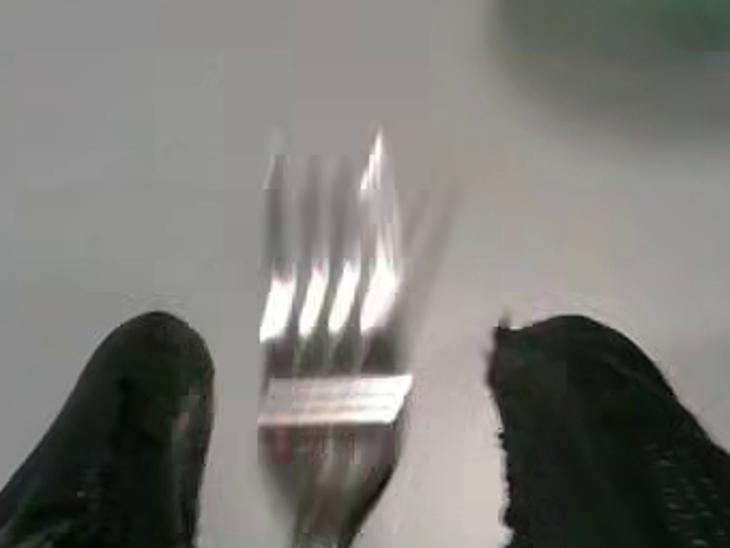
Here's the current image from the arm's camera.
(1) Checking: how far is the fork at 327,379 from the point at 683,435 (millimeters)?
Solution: Approximately 83 mm.
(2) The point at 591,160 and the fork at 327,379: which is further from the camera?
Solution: The point at 591,160.
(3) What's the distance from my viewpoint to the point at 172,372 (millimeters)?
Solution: Approximately 84 mm.
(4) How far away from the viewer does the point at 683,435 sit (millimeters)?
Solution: Approximately 75 mm.
